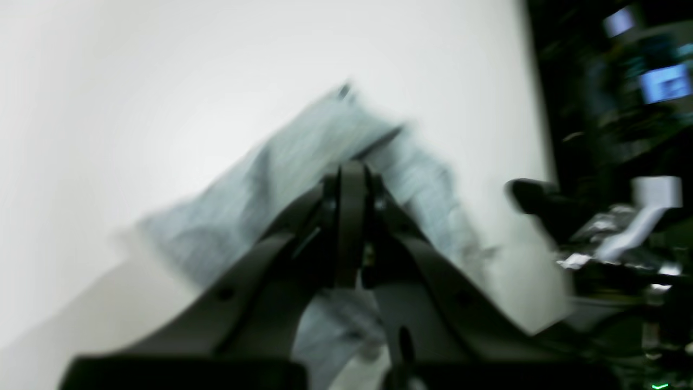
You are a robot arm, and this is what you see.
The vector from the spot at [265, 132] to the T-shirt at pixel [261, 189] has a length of 1.8 inches.
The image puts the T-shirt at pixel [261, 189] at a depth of 8.6 inches.
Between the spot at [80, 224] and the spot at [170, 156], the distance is 2.3 inches.
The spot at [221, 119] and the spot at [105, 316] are 5.3 inches apart.
